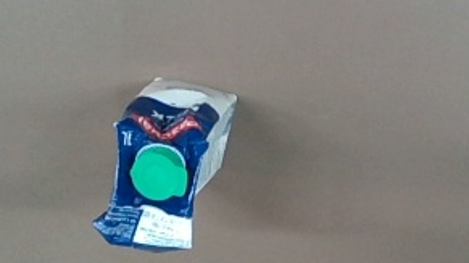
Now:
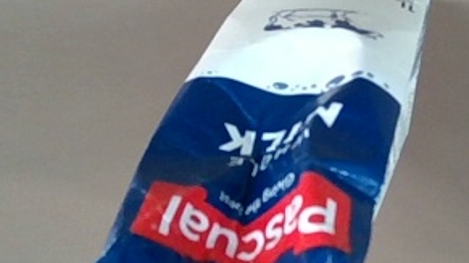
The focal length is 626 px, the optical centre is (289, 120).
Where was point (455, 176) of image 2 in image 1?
[238, 167]
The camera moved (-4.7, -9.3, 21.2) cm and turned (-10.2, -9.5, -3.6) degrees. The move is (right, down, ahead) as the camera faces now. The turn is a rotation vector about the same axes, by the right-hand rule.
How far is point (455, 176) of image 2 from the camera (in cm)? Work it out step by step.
In image 1: (238, 167)
Lens distortion: small
Without the rotation = (238, 167) rotated by (10.2, 9.5, 3.6) degrees = (343, 55)
Disparity in y = 55 − 176 = -121 px
Pixels from centre = 55 − 120 = -65 px
Depth = (focal length × move down − pixels from centre × move ahead) / disparity = (626 × (-9.3) − (-65) × 21.2) / (-121) = (-5821.8 − (-1378)) / (-121) = -4443.8 / (-121) = 36.7 cm
